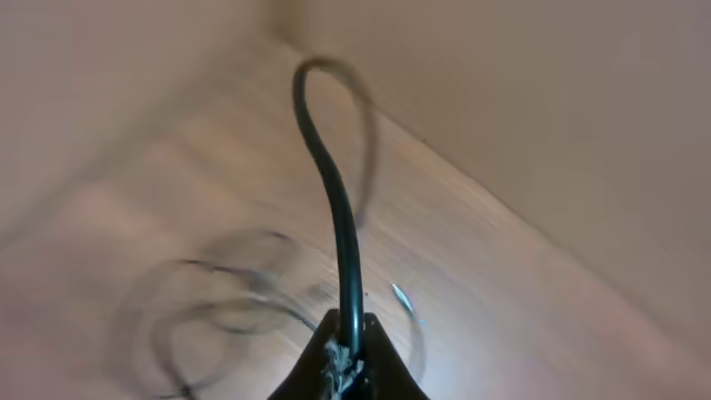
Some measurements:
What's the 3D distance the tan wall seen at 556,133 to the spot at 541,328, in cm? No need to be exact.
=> 29 centimetres.
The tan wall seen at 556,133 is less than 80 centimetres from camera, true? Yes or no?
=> Yes.
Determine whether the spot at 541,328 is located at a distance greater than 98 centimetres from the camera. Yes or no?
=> No.
